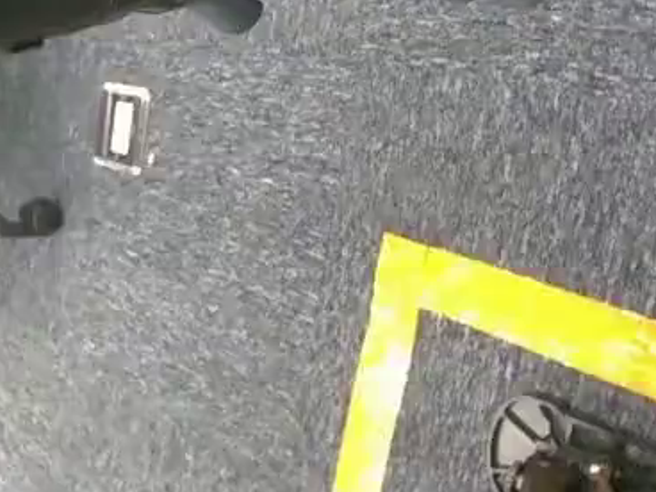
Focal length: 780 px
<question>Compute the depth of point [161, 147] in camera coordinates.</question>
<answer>67.2 cm</answer>
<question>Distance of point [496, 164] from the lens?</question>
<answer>48.2 cm</answer>
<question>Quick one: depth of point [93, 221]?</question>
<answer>73.3 cm</answer>
